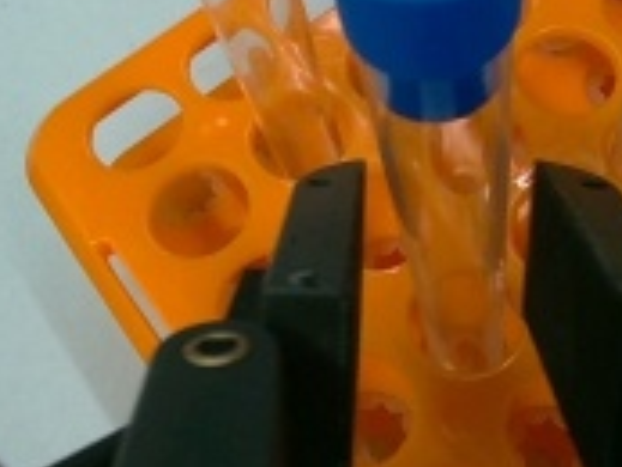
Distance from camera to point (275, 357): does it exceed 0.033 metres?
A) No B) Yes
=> B
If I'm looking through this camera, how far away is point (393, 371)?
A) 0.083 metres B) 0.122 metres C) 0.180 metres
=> B
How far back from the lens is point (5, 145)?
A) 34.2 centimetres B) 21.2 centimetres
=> B
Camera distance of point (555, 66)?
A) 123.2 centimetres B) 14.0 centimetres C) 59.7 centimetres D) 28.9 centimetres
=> B
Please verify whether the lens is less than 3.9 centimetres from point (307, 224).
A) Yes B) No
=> B
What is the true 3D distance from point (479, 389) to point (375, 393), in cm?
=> 1.6 centimetres
